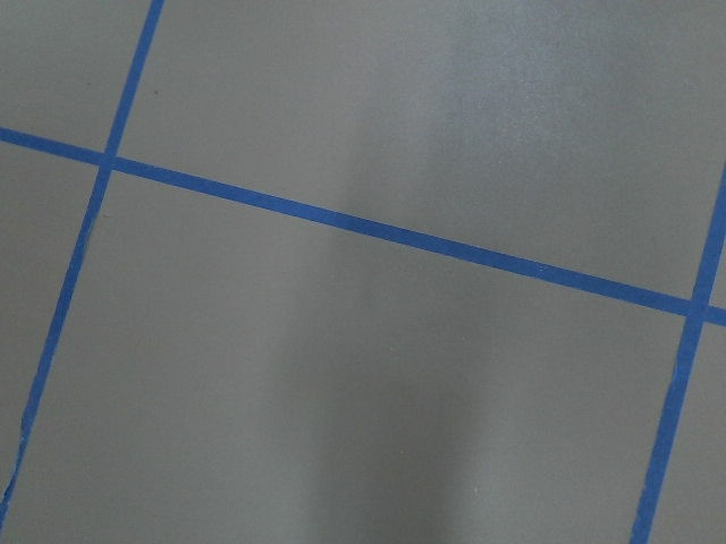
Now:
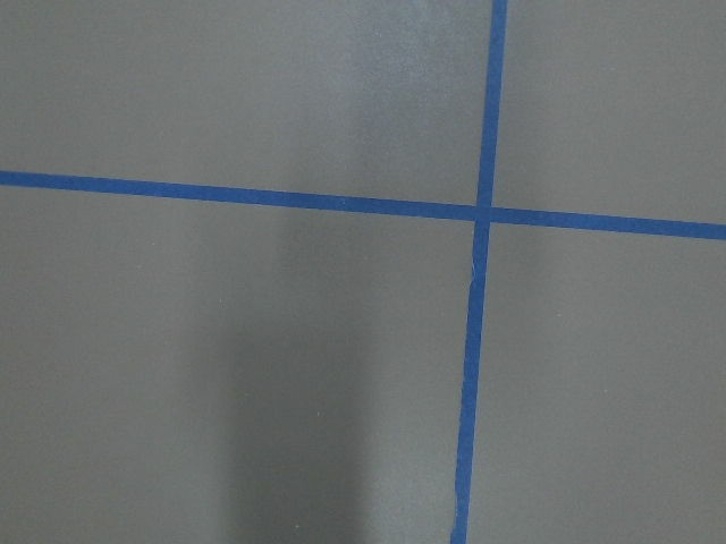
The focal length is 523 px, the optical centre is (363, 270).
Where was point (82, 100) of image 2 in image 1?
[282, 119]
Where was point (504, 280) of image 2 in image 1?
[709, 388]
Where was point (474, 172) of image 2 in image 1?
[694, 263]
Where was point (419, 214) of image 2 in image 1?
[622, 298]
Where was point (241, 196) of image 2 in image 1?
[429, 245]
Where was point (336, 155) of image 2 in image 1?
[539, 219]
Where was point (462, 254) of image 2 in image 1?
[665, 350]
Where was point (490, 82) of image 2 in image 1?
out of view
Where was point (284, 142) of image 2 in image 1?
[484, 195]
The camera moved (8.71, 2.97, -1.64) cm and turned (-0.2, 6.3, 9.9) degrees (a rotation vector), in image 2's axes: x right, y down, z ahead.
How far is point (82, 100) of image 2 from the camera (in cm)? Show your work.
In image 1: (282, 119)
Lens distortion: small
Without the rotation = (282, 119) rotated by (0.2, -6.3, -9.9) degrees = (196, 135)
Disparity in x = 196 - 82 = 114 px
Pixels from centre = 196 - 363 = -167 px
Depth = (focal length * move right - pixels from centre * move ahead) / disparity = (523 * 8.71 - (-167) * (-1.64)) / 114 = (4555.33 - 273.88) / 114 = 4281.45 / 114 = 37.6 cm
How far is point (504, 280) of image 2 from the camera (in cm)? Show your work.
In image 1: (709, 388)
Lens distortion: small
Without the rotation = (709, 388) rotated by (0.2, -6.3, -9.9) degrees = (645, 326)
Disparity in x = 645 - 504 = 141 px
Pixels from centre = 645 - 363 = 282 px
Depth = (focal length * move right - pixels from centre * move ahead) / disparity = (523 * 8.71 - 282 * (-1.64)) / 141 = (4555.33 - (-462.48)) / 141 = 5017.81 / 141 = 35.6 cm
